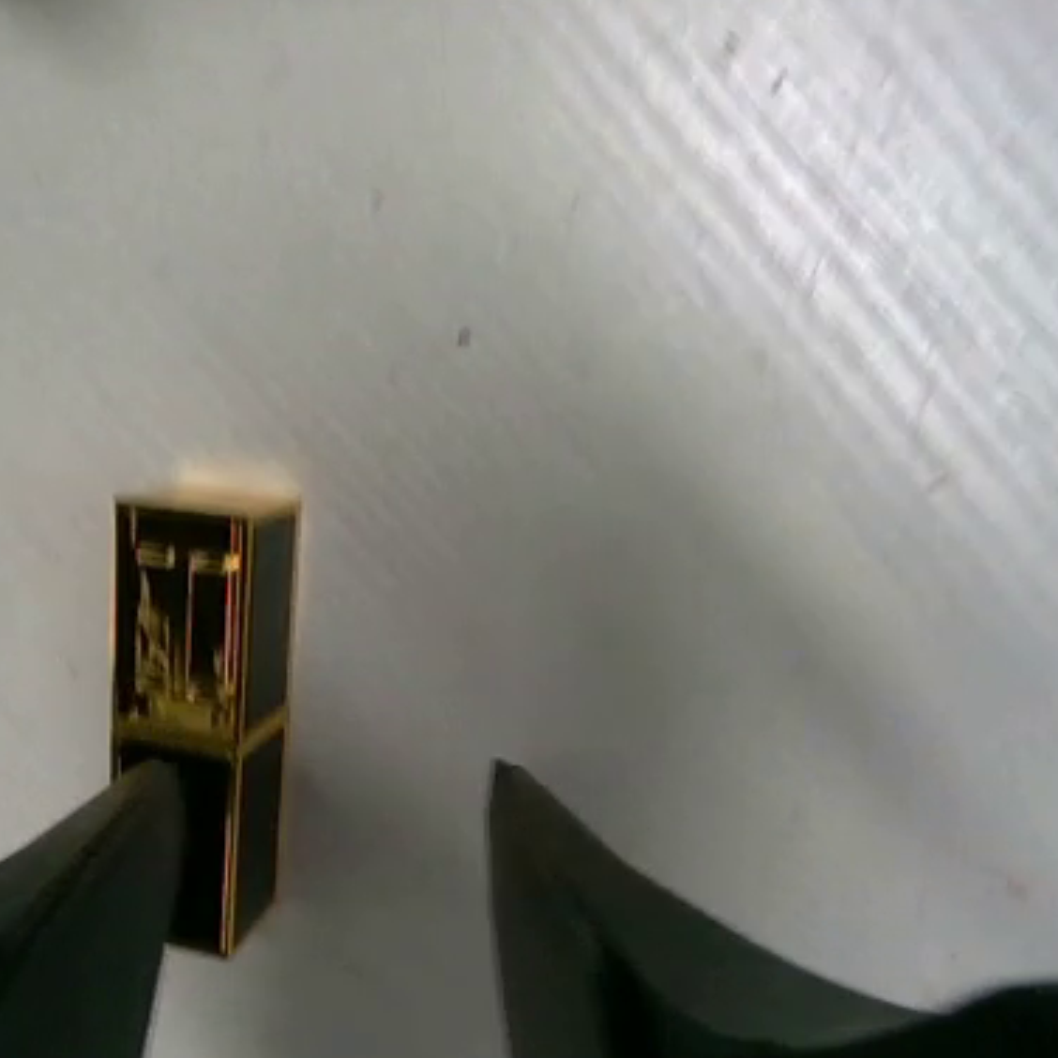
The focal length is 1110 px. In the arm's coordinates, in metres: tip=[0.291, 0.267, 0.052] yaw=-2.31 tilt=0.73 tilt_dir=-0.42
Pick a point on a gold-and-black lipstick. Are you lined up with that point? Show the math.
Gold-and-black lipstick: pixel (204, 713)
Where the gripper would land if lowered straight down: (400, 723)
Gap right in the image ≈ -0.026 m
Gap up in the image ≈ 0.005 m
Image right, in the arm's axes = (cos(yaw), sin(yaw)) = (cos(-2.31), sin(-2.31)) = (-0.674, -0.739)
Image up, in the arm's axes = (-sin(yaw), cos(yaw)) = (0.739, -0.674)
Move = gap right · image right + gap up · image up = -0.026 · (-0.674, -0.739) + 0.005 · (0.739, -0.674) = (0.021, 0.016) m
New position = tip + move = (0.291, 0.267) + (0.021, 0.016) = (0.312, 0.283) m
Distance to move = √(0.021² + 0.016²) = 0.026 m
Lined up (within 0.02 m)? 0.026 ≥ 0.02, so no
